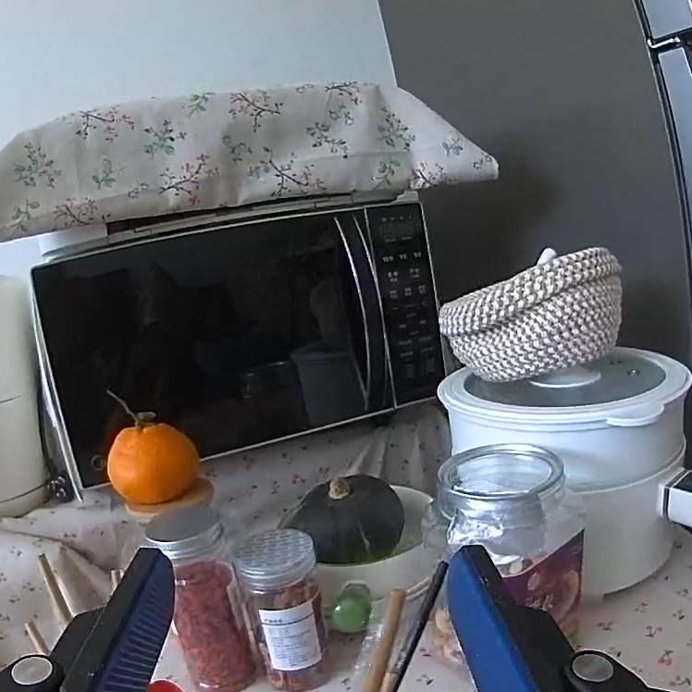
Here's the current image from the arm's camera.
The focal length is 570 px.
The white electric pot at x=611, y=414 is the target. Which way does the microwave at x=251, y=327 have to move in the image to reach it, right or left?
right

which direction does the microwave at x=251, y=327 need to be dragged to reach the fridge at x=646, y=47, right or left?
right

does moving the microwave at x=251, y=327 to the white electric pot at x=611, y=414 mean bringing it closer to the camera or farther from the camera?
closer

